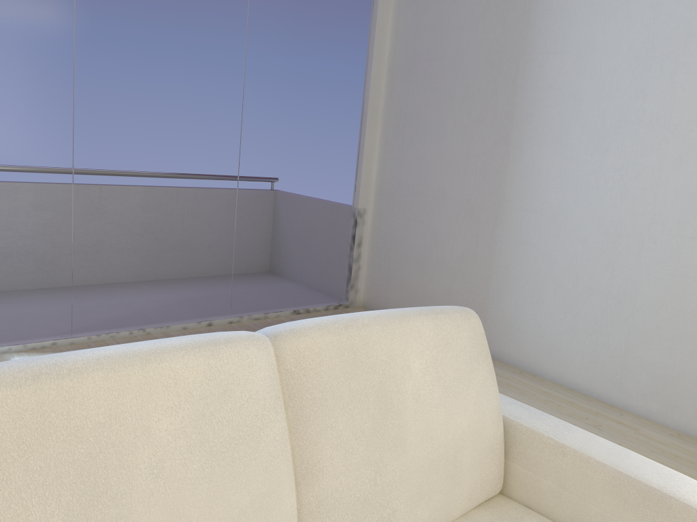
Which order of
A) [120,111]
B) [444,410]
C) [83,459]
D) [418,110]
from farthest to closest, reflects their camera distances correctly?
[418,110] > [120,111] > [444,410] > [83,459]

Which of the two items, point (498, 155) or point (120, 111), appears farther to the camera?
point (498, 155)

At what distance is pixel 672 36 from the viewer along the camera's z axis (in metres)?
2.91

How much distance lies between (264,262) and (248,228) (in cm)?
27

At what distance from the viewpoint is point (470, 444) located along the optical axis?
1.44m

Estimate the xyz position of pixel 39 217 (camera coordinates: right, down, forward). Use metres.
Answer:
(-1.61, -0.22, 3.14)

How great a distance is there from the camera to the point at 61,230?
3.22 meters

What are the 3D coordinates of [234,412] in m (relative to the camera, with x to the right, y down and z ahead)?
(-0.20, 0.27, 1.07)

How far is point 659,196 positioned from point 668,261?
32 centimetres

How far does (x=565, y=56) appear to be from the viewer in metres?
3.33

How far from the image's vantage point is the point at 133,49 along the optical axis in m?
3.27

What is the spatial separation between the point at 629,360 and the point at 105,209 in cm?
293

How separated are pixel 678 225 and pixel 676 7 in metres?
1.04

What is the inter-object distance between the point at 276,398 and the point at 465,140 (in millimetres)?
3057

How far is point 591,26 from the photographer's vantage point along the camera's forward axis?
3.21 m

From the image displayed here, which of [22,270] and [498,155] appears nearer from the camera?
[22,270]

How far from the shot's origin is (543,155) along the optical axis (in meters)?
3.46

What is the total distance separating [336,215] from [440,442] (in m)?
3.16

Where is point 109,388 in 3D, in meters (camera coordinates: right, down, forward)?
(-0.37, 0.20, 0.94)

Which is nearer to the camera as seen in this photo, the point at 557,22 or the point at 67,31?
the point at 67,31

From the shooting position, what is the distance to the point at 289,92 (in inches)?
156

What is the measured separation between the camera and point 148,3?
3270 mm

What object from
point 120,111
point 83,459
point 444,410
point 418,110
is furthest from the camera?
point 418,110
